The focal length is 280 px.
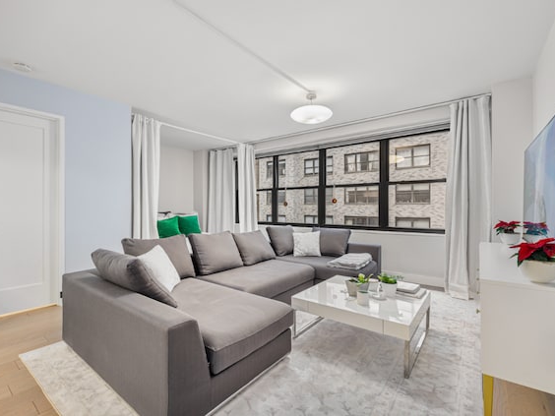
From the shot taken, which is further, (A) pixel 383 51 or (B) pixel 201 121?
(B) pixel 201 121

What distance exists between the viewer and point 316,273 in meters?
3.35

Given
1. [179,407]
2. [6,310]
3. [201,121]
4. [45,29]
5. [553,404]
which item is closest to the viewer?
[179,407]

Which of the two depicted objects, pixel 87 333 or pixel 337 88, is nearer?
pixel 87 333

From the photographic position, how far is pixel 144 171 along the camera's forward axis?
153 inches

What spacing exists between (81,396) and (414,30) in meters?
3.26

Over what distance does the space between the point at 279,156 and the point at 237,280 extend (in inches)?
138

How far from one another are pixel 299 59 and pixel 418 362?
2587mm

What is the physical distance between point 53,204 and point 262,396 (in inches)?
119

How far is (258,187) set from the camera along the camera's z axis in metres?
6.07

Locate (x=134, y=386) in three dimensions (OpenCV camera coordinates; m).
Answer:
(-0.73, 0.91, 1.43)

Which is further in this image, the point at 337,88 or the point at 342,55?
the point at 337,88

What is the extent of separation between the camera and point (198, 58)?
2.51 metres

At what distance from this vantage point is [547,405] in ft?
5.40

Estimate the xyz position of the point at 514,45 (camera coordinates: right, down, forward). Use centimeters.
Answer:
(193, -133, 237)

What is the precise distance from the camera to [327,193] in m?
5.04

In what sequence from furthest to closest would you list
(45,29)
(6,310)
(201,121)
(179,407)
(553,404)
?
(201,121), (6,310), (45,29), (553,404), (179,407)

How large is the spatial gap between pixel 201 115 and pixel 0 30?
2.26 meters

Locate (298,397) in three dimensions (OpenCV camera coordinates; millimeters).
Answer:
(119, 1079, 1619)

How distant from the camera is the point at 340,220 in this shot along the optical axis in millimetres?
4876

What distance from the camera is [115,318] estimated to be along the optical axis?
5.06 ft

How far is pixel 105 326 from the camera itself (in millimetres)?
1624

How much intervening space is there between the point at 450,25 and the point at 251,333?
8.28 feet
